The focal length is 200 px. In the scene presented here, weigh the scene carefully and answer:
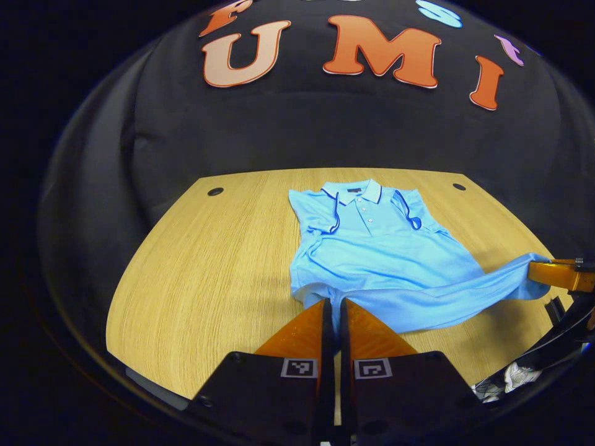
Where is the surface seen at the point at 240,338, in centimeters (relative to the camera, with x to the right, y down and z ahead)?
(-8.9, 17.9, 22.6)

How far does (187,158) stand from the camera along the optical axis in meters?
0.66

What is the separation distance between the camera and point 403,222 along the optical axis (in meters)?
0.38

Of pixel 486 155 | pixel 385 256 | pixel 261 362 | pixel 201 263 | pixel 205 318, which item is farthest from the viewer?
pixel 486 155

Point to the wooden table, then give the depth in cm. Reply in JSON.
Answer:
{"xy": [206, 260], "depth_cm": 36.3}

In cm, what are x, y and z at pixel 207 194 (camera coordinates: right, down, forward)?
(-30.1, -10.8, 60.8)

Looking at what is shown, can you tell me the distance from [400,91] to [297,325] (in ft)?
2.28

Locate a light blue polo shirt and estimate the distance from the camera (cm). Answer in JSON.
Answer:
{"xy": [373, 248], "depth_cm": 32.6}

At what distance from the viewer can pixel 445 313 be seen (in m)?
0.16

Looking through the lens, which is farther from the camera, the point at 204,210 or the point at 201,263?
the point at 204,210

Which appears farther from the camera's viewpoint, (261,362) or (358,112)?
(358,112)

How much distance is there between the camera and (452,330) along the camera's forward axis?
6.67 inches

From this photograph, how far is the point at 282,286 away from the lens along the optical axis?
0.977 ft

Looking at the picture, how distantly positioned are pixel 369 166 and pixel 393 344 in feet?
2.24

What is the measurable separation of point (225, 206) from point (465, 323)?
0.60m

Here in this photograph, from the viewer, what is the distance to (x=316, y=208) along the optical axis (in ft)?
1.49

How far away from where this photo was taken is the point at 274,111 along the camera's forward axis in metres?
0.54

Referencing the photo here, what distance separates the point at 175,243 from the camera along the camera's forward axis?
0.42 metres

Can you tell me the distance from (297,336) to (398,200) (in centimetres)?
45.4
